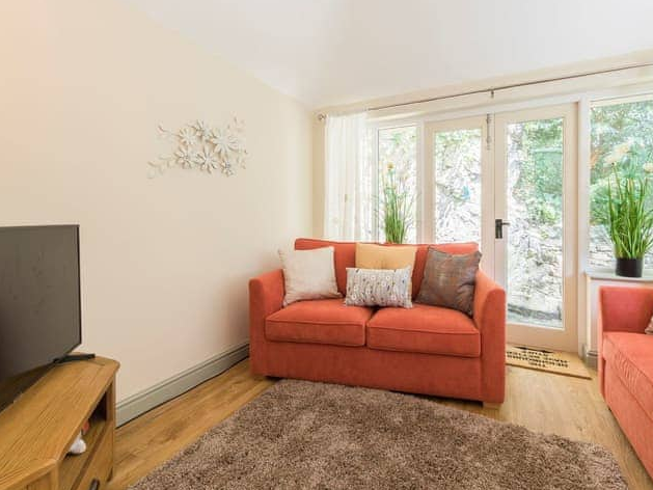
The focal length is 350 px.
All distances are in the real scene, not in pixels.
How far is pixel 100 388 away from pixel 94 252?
31.7 inches

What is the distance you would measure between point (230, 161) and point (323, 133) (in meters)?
1.39

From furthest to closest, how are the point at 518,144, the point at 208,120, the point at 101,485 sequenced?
1. the point at 518,144
2. the point at 208,120
3. the point at 101,485

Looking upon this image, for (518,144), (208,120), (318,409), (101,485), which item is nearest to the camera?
(101,485)

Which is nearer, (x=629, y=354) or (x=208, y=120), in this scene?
(x=629, y=354)

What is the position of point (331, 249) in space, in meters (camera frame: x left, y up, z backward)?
(-0.04, -0.04, -2.79)

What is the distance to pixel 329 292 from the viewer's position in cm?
263

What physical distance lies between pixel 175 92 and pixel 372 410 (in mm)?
2198

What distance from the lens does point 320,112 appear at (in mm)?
3610

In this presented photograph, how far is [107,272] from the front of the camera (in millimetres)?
1791

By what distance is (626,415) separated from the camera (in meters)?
1.56

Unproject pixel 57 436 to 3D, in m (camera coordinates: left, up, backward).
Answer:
(0.69, -0.49, -0.90)

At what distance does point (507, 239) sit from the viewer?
9.68ft

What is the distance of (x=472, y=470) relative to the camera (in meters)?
1.43

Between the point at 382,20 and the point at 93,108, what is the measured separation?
1.98 metres

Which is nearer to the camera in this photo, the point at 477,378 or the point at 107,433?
the point at 107,433

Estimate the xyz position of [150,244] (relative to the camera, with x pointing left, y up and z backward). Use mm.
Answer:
(1015, 3, -2005)

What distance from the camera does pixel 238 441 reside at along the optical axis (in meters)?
1.64

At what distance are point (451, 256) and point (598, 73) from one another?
1741 mm

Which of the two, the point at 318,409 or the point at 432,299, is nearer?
the point at 318,409

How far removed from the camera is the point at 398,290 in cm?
235

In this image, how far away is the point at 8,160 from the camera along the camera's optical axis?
1432mm

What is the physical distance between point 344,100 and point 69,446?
3281 millimetres
